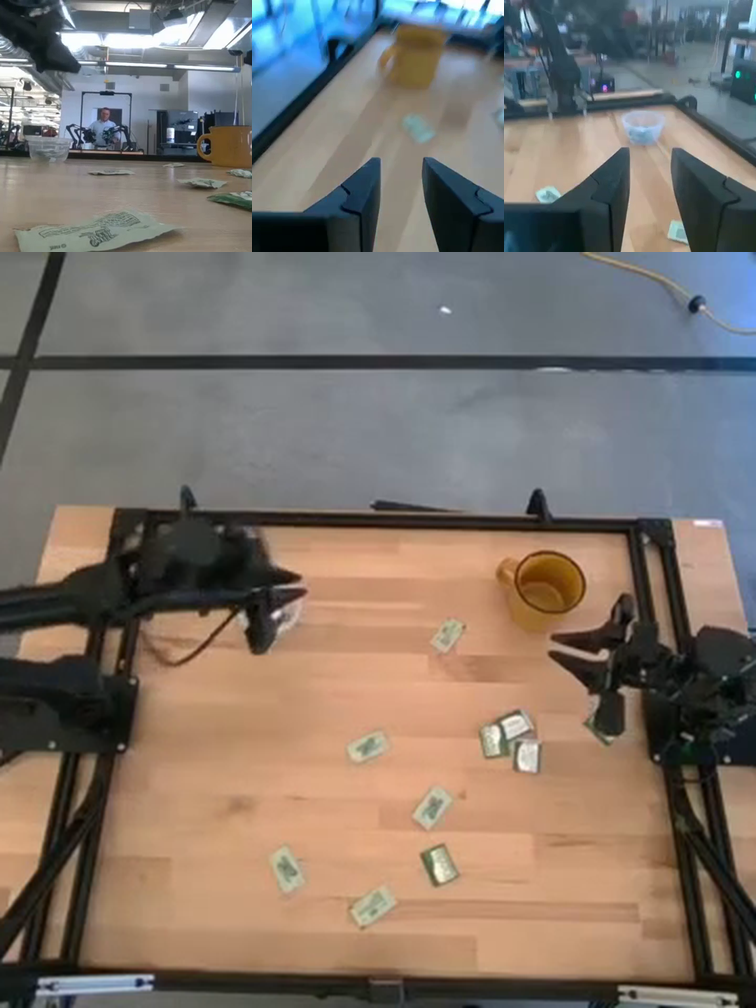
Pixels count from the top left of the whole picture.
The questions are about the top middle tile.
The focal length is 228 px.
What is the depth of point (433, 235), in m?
0.28
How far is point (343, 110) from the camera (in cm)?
42.8
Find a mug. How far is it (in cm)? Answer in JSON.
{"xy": [414, 52], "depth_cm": 42.0}
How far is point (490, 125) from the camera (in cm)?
41.6
